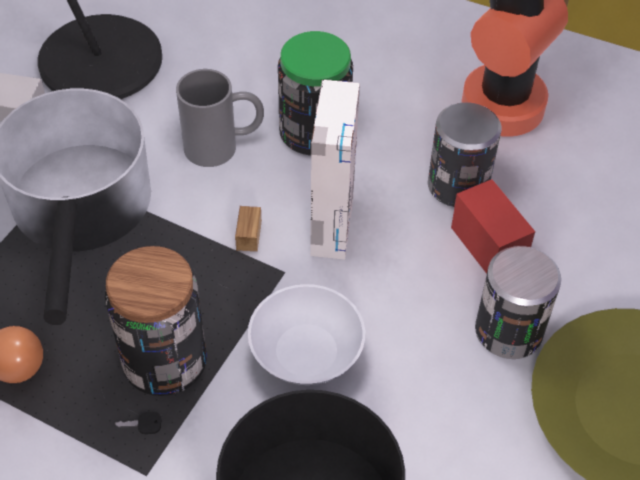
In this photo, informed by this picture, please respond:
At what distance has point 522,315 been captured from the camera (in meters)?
1.068

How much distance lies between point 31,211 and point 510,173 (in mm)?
568

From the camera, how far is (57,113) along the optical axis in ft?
4.149

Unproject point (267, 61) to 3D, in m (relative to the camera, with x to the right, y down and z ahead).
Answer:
(-0.070, -0.238, 1.417)

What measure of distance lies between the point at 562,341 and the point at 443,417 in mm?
156

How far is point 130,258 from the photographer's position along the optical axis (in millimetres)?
1026

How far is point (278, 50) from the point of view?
4.693 feet

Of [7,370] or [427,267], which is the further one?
[427,267]

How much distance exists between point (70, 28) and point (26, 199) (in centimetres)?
36.3

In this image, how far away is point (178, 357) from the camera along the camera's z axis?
3.450 feet

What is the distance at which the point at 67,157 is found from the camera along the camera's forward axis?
4.267 feet

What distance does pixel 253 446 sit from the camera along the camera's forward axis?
1.037m

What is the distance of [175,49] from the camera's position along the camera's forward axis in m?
1.429

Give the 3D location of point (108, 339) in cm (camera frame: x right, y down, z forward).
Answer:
(-22.8, 10.7, 114.6)

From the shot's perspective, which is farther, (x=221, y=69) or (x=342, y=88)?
(x=221, y=69)

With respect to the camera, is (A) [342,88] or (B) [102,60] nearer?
(A) [342,88]

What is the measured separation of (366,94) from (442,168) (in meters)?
0.208
